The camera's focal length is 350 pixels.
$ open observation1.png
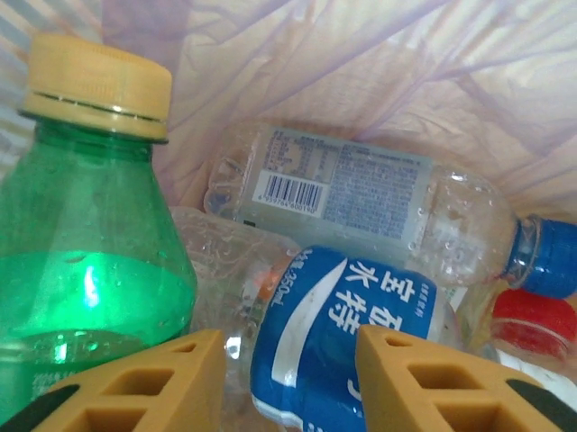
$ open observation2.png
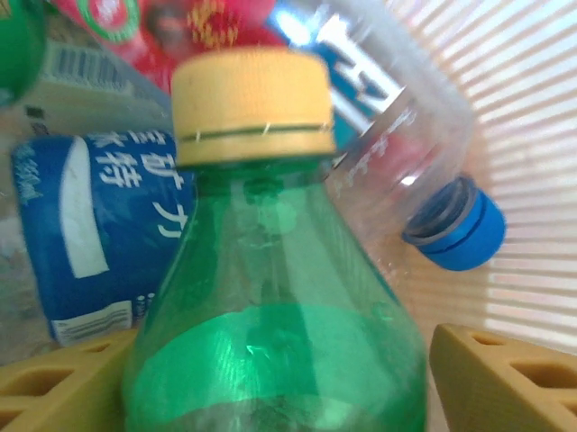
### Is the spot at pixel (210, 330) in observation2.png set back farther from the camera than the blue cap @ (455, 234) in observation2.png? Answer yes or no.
No

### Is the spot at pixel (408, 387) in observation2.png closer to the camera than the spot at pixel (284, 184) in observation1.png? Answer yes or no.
Yes

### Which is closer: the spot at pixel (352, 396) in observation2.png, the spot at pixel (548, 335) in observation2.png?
spot at pixel (352, 396) in observation2.png

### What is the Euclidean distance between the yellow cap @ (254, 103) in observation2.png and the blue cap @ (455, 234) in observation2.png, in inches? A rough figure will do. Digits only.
4

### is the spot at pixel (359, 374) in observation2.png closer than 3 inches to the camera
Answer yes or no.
Yes

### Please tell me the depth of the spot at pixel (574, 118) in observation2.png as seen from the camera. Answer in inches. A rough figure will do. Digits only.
4

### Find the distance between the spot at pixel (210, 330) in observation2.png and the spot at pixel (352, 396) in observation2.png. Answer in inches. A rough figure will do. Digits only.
1

